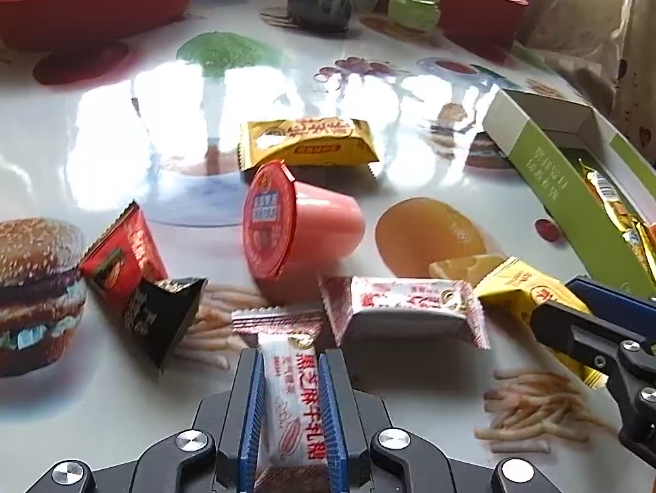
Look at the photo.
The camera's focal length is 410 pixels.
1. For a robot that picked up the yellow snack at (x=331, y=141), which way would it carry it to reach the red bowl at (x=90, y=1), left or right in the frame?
left
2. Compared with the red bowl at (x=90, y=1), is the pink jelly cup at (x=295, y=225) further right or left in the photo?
right
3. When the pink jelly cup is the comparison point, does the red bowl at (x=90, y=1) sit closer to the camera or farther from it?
farther
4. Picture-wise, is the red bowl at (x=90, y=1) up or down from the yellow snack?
up
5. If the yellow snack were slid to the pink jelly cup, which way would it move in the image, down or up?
down
